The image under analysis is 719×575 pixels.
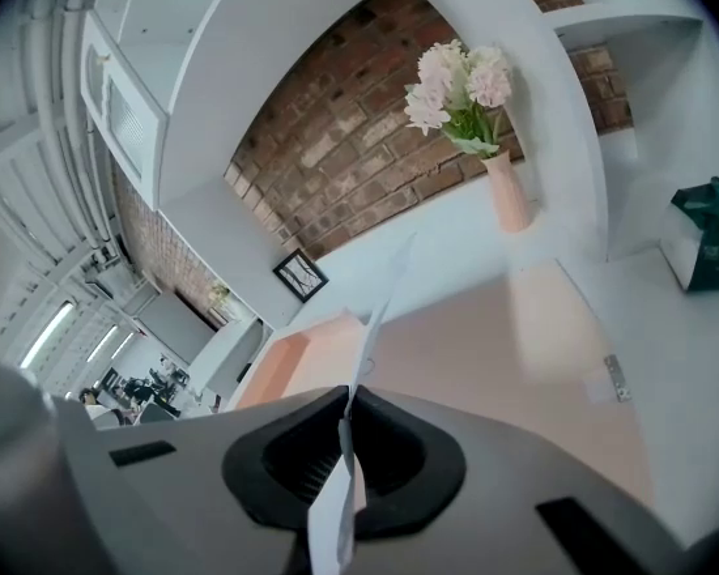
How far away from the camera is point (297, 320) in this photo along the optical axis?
58.2 centimetres

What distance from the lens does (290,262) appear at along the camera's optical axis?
24.04 inches

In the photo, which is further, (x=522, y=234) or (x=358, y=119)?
(x=358, y=119)

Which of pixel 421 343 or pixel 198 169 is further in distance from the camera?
pixel 198 169

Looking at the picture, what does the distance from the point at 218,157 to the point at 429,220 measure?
23.12 inches

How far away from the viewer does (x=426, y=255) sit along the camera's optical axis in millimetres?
415

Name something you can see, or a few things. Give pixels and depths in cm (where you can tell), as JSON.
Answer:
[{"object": "folder", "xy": [507, 335], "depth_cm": 17.8}, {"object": "sheet", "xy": [378, 305]}]

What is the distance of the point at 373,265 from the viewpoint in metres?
0.550

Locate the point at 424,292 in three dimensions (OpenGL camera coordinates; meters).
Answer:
(0.111, -0.008, -0.330)

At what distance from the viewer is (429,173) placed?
1.398 ft

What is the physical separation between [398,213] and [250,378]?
1.734ft

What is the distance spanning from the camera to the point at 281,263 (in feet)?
1.973

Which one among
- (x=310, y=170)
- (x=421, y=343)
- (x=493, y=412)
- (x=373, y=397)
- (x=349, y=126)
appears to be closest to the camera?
(x=373, y=397)

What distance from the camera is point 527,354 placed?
149 millimetres

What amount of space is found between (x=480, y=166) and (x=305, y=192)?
0.483 metres

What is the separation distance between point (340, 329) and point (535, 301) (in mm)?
305

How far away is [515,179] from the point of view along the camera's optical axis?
24.4 centimetres

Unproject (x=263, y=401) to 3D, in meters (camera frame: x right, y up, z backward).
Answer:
(-0.180, -0.216, -0.318)
